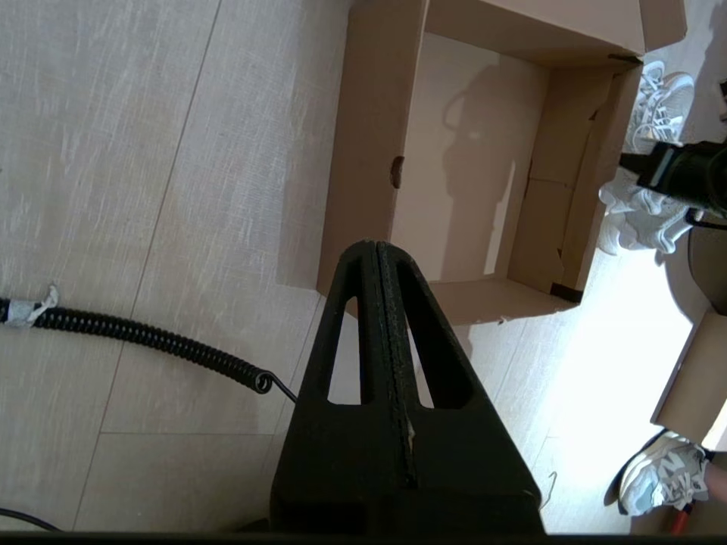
point <15, 494> depth from viewpoint:
45.1 cm
point <22, 419> depth from viewpoint:
43.5 cm
point <280, 210> depth from viewpoint:
52.2 cm
point <154, 126> depth from viewpoint:
43.0 cm
